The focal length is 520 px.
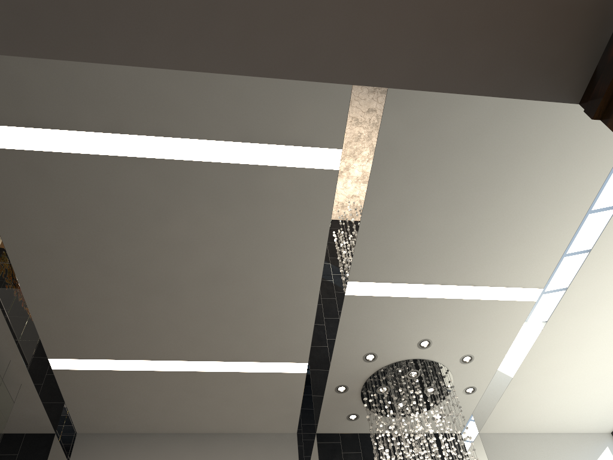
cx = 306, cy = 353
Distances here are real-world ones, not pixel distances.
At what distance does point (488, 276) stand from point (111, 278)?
4.15m

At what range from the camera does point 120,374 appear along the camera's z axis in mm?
6626

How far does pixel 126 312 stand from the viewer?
231 inches

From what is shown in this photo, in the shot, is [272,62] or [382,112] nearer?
[272,62]

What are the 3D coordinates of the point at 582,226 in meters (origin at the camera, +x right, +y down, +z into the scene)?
(2.90, -1.34, 5.42)

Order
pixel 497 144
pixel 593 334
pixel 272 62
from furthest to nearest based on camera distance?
pixel 593 334, pixel 497 144, pixel 272 62

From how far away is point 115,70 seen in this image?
402 centimetres

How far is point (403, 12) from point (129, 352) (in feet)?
19.0

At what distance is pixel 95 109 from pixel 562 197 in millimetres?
4404

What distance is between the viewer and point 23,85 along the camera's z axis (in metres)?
4.05

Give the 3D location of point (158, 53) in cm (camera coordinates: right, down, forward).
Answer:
(-33, -67, 116)

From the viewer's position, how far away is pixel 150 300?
5757 mm

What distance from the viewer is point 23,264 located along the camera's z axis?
208 inches

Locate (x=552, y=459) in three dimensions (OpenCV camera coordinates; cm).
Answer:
(385, 165, 806)

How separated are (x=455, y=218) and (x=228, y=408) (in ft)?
13.0

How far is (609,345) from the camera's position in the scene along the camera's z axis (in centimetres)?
688

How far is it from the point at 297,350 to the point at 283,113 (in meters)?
2.94

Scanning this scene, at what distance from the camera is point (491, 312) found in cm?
627

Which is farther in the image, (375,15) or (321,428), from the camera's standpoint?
(321,428)

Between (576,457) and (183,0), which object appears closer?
(183,0)

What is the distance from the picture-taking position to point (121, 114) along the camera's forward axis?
168 inches

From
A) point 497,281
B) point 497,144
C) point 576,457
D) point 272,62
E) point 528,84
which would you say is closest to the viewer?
point 272,62

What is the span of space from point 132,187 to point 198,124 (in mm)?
887
